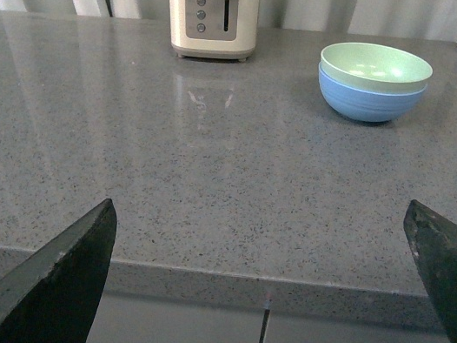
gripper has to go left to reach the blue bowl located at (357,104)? No
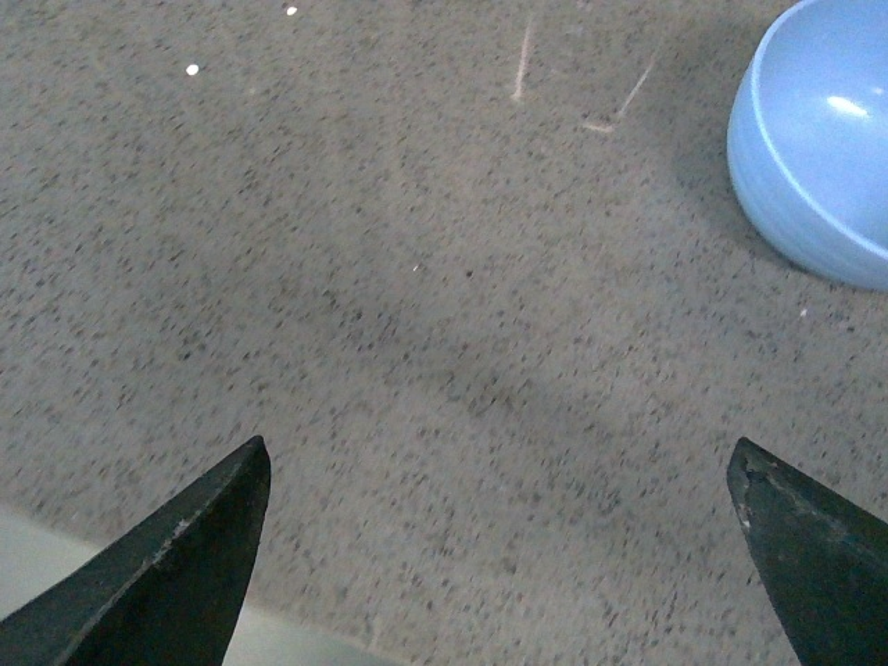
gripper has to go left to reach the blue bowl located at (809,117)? No
